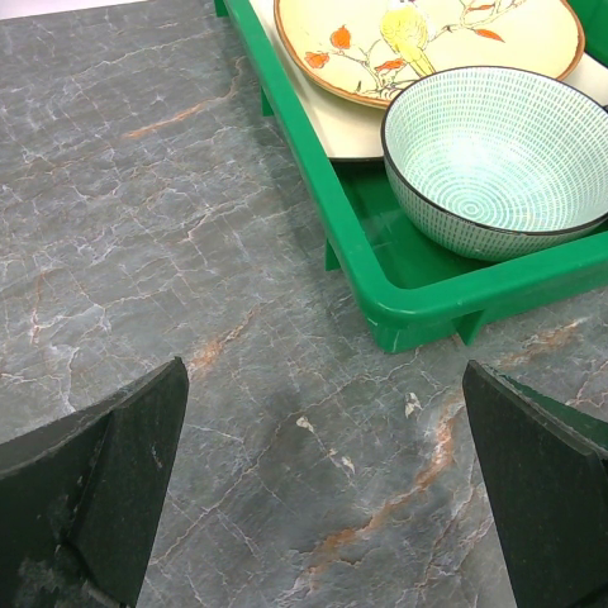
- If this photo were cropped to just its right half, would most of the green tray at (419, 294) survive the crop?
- Yes
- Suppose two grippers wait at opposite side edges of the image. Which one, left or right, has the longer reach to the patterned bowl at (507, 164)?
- Left
